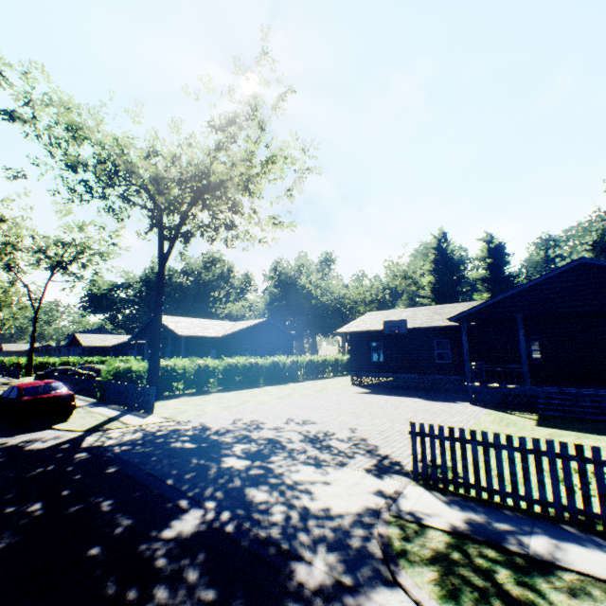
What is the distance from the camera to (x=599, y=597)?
10.9 ft

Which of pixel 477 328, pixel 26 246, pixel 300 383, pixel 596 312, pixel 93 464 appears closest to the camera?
pixel 93 464

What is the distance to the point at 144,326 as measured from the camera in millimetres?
32000

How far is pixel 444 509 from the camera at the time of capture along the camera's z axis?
17.1 ft

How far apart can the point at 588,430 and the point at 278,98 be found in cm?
2182

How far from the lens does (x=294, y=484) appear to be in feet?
20.9

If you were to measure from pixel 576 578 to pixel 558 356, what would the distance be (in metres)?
18.0

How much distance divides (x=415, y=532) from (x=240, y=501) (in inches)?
123

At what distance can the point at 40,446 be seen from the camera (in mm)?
9406

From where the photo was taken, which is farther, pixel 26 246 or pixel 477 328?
pixel 26 246

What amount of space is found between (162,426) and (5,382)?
3284cm

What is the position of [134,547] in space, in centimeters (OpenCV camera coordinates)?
(-245, 357, 441)

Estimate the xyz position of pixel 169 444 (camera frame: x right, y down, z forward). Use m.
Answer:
(-4.06, 4.32, 9.24)

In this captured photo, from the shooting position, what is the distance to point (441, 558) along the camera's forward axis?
400 centimetres

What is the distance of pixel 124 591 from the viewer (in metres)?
3.61

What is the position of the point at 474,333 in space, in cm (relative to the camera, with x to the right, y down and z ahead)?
(1151, 206, 2030)

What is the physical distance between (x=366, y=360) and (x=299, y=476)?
1906cm

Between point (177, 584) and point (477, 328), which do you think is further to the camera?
point (477, 328)

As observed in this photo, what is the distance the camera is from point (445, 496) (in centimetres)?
570

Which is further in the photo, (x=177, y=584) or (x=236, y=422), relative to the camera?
(x=236, y=422)

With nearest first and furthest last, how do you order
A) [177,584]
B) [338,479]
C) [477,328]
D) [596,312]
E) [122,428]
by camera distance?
[177,584]
[338,479]
[122,428]
[596,312]
[477,328]

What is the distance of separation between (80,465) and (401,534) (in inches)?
310

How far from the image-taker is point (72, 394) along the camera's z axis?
1298cm
